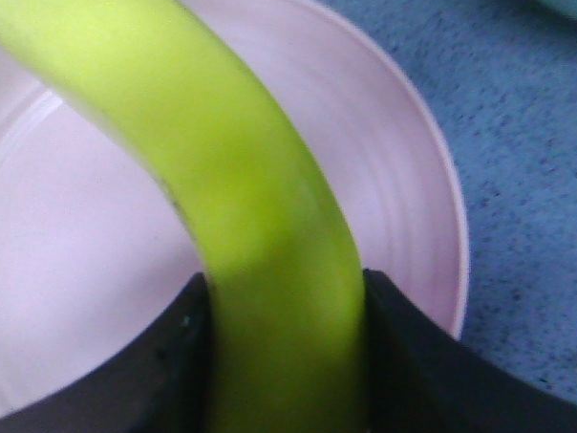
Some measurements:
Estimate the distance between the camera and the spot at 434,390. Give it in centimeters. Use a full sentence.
The z-distance from the camera to the spot at 434,390 is 6.6 centimeters.
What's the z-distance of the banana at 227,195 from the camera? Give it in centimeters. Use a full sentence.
From the viewpoint of this photo, the banana at 227,195 is 9.0 centimeters away.
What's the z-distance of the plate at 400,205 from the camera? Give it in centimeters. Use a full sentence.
The estimated depth of the plate at 400,205 from the camera is 17.5 centimeters.
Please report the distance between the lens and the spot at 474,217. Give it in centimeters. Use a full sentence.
The estimated depth of the spot at 474,217 from the camera is 18.8 centimeters.
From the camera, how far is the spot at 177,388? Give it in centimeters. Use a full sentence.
From the lens, the spot at 177,388 is about 6.6 centimeters away.
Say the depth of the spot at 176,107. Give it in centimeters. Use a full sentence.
The distance between the camera and the spot at 176,107 comes out to 8.9 centimeters.
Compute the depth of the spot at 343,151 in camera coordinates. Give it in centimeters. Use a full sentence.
The scene depth at the spot at 343,151 is 18.4 centimeters.
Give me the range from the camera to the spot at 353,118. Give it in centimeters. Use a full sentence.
Along the camera's viewing axis, the spot at 353,118 is 18.2 centimeters out.
